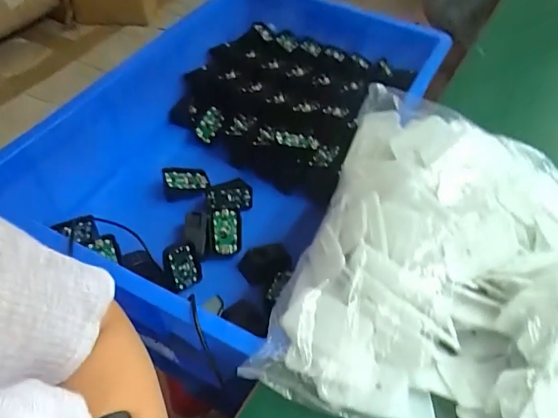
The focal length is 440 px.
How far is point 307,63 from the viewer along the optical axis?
76.8cm

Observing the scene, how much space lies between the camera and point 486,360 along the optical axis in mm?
381

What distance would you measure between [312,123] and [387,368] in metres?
0.428

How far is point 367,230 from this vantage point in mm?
385

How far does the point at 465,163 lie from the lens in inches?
16.61

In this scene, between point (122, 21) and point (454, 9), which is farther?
point (122, 21)

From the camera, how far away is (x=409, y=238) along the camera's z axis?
1.224 feet

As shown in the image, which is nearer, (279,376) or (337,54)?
(279,376)

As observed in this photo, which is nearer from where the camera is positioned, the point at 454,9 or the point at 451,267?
the point at 451,267

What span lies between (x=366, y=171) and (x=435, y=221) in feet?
0.313

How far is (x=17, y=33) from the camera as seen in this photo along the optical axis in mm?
1638

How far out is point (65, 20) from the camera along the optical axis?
1740 mm

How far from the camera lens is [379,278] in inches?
14.23

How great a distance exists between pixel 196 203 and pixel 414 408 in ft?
1.353

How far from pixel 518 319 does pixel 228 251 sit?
34.5 centimetres

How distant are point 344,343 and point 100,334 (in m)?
0.185

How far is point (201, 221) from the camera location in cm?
60.0

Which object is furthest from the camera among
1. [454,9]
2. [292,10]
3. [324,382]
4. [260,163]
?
[454,9]

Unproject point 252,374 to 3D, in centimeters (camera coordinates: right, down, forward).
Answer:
(-2.2, 13.5, 34.3)

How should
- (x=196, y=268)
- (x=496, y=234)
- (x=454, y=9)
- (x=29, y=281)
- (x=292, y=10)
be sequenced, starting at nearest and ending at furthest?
(x=29, y=281)
(x=496, y=234)
(x=196, y=268)
(x=292, y=10)
(x=454, y=9)

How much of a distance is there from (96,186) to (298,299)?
400mm

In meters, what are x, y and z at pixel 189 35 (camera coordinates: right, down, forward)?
(-0.137, -0.260, 0.685)

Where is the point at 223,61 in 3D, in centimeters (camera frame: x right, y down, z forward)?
(-9.3, -23.8, 74.0)
